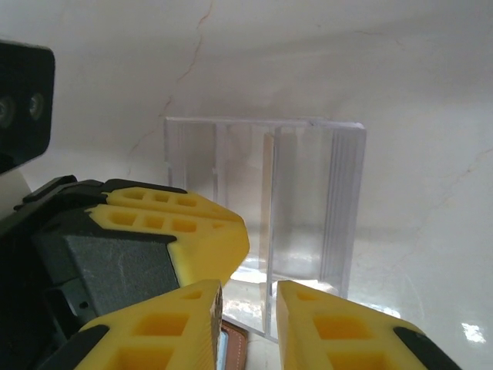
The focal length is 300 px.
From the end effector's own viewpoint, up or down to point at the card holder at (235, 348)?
Shift down.
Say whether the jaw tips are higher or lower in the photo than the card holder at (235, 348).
The jaw tips are higher in the photo.
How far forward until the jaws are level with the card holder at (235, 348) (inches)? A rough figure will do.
Approximately 3 inches.
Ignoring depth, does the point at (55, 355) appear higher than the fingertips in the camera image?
Nope.
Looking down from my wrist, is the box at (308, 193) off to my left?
Nope
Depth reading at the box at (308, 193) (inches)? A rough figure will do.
About 7 inches from the camera.
